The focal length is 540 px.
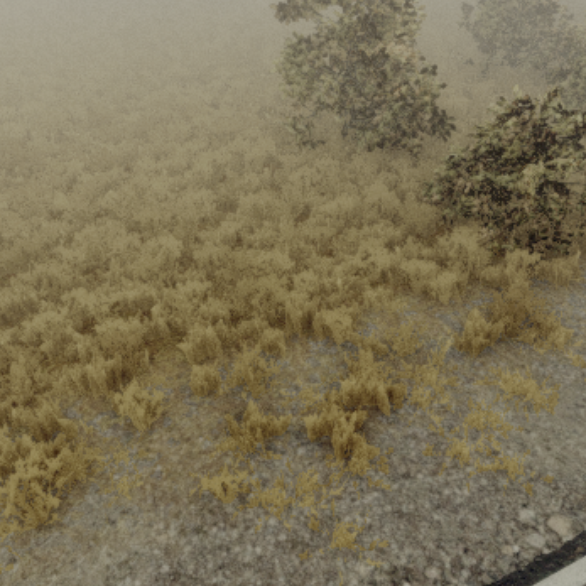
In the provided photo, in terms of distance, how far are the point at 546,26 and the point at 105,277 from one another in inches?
613

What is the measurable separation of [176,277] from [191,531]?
3936 millimetres

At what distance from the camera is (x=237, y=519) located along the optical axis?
16.6 ft

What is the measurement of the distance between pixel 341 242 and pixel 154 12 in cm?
2240

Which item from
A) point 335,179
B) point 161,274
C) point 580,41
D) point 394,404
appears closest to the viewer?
point 394,404

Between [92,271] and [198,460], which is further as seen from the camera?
[92,271]

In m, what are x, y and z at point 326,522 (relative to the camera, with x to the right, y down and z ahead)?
(0.31, 2.03, 5.01)

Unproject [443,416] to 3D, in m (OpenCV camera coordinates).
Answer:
(1.64, 1.32, 5.97)

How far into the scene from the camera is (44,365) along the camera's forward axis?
6898mm

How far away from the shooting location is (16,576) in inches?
184

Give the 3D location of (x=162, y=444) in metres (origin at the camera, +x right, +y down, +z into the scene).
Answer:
(-1.32, 1.53, 5.70)

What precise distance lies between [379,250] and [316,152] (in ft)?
12.4

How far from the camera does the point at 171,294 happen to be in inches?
278

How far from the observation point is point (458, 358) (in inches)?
263

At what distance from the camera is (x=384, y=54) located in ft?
30.6

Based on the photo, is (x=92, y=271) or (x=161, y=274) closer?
(x=161, y=274)

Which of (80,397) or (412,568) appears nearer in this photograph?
(412,568)

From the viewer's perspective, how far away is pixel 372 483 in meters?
5.30

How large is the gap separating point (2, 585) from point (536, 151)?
809 centimetres

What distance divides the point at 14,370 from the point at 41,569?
90.7 inches

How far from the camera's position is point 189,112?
13.1m

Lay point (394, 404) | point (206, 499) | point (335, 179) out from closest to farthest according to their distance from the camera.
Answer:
point (206, 499)
point (394, 404)
point (335, 179)

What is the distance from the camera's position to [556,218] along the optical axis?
7.62 meters
